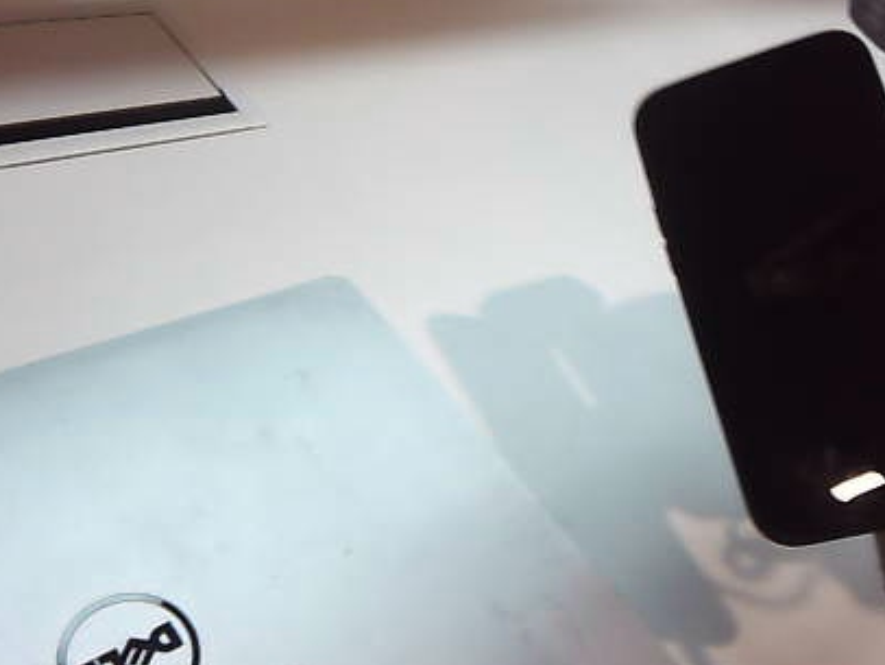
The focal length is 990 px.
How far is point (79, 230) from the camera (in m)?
0.431
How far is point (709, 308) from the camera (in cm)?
33.4
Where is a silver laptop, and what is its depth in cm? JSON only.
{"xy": [16, 598], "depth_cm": 29.1}
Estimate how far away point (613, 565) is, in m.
0.396
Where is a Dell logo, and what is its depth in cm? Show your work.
Pixel: (127, 653)
Endpoints: (57, 658), (199, 658)
Span in pixels = 199 − 57 = 142 px
Physical span ≈ 4.0 cm
Depth = focal length × physical span ÷ span in pixels = 990 × 4.0 ÷ 142 = 27.9 cm
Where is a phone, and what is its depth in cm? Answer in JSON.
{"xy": [857, 413], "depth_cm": 31.6}
